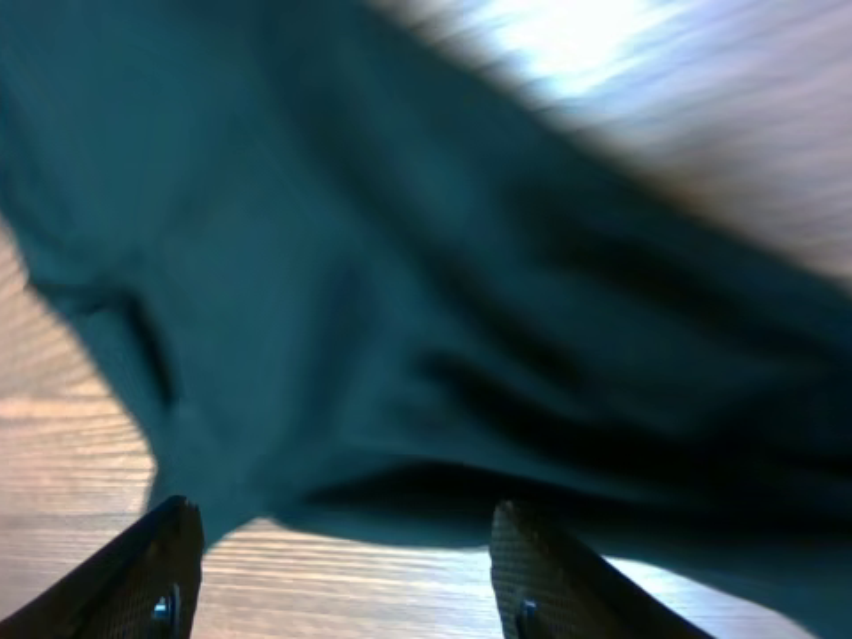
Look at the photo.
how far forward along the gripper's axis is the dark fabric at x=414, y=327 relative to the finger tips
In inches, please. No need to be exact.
4 inches.
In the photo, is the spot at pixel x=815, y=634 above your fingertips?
No.
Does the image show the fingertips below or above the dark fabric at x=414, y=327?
Below.
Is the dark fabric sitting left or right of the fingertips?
Right.
